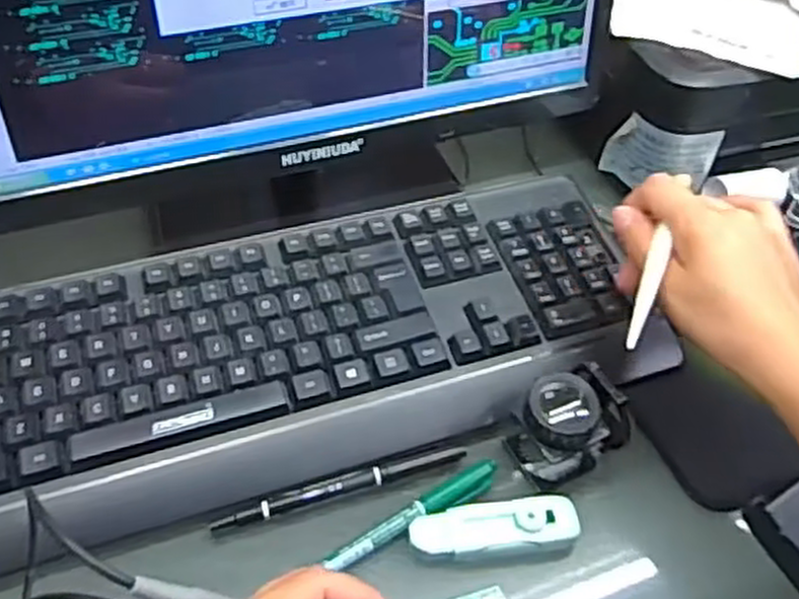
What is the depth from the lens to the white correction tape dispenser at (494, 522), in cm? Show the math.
Edge pixels: (408, 535), (579, 520)
True size parallel to the image plane ≈ 8.9 cm
Size in the image = √((579 − 408)² + (535 − 520)²) = 172 px
Focal length ≈ 800 px
Distance from the camera = focal length × true size ÷ size in the image = 800 × 8.9 ÷ 172 = 41.4 cm
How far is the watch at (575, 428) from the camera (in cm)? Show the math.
Edge pixels: (519, 472), (620, 392)
True size parallel to the image plane ≈ 7.1 cm
Size in the image = √((620 − 519)² + (472 − 392)²) = 129 px
Distance from the camera = focal length × true size ÷ size in the image = 800 × 7.1 ÷ 129 = 44.0 cm
